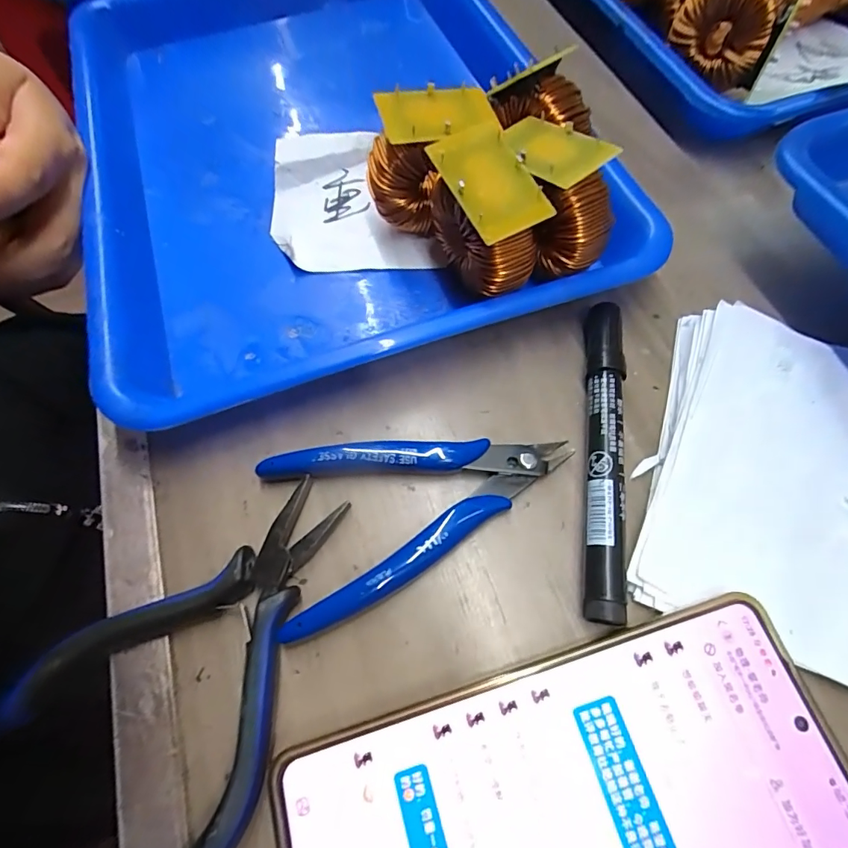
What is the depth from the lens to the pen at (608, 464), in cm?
18.4
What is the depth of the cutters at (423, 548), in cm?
17.9
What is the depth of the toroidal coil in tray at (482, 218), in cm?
19.9
